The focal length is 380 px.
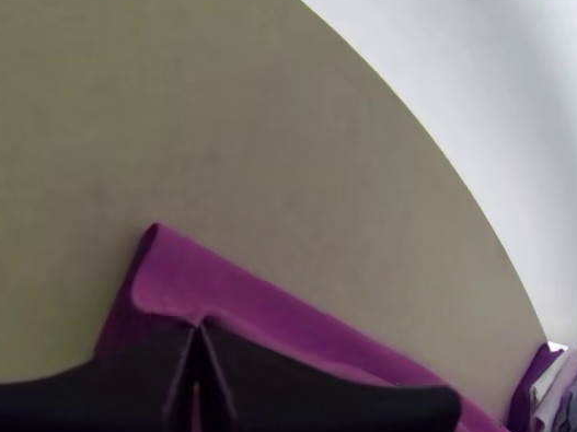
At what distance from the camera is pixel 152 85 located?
7.14 inches

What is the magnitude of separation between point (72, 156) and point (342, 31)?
246 millimetres

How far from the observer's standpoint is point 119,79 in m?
0.17

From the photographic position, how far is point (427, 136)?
32.3 cm

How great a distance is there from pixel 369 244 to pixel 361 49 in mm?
172

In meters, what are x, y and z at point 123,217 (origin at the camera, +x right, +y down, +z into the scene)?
(-0.080, 0.000, 0.171)

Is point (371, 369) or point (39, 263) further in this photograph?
point (371, 369)

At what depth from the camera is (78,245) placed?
15.7 cm

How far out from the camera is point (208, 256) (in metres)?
0.20

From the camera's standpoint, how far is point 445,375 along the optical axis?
1.140 feet

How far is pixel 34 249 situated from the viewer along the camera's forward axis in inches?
5.69

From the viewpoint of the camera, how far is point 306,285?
235 millimetres

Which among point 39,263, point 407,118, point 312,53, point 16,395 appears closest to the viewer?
point 16,395

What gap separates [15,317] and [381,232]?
0.24m

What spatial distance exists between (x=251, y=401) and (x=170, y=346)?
1.43 inches

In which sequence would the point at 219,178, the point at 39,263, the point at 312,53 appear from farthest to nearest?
1. the point at 312,53
2. the point at 219,178
3. the point at 39,263

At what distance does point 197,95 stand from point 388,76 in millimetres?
208

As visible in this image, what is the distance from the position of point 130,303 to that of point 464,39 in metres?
0.32

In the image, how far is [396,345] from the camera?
0.958ft

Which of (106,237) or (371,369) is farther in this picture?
(371,369)

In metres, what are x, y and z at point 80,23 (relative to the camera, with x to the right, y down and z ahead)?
(-0.102, -0.105, 0.158)

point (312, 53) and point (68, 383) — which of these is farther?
point (312, 53)

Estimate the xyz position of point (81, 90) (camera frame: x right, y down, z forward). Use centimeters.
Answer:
(-9.9, -6.5, 15.9)
